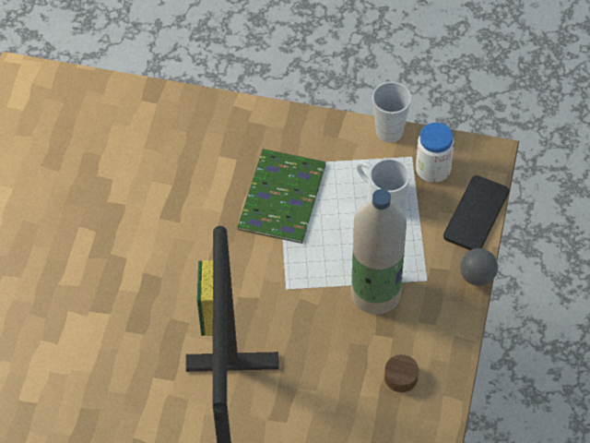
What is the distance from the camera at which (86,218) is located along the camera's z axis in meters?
3.072

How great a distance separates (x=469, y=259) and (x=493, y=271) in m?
0.047

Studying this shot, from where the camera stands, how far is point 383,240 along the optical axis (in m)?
2.756

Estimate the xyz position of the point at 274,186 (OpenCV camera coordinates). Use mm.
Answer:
(-38, -63, 3092)

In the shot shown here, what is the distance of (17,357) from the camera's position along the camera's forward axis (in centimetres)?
292.1

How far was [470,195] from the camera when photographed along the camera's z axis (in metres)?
3.079

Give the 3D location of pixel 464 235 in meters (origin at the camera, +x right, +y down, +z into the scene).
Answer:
(0.304, 0.026, 3.033)

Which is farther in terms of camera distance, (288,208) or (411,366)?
(288,208)

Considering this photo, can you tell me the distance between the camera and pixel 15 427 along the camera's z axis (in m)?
2.850

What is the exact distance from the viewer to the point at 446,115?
4.300 metres

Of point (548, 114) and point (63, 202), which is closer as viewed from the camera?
point (63, 202)

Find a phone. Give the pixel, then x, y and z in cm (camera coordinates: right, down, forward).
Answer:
(476,213), at (32.9, -1.4, 305.8)

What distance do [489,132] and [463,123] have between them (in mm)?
70

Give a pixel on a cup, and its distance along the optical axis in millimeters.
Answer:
[391, 110], 3151 millimeters

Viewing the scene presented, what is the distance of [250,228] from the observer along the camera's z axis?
3044 millimetres

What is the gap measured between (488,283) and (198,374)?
20.93 inches

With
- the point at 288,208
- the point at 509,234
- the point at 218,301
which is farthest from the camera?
the point at 509,234

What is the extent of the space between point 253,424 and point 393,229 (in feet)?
1.357

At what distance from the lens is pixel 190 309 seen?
9.738ft
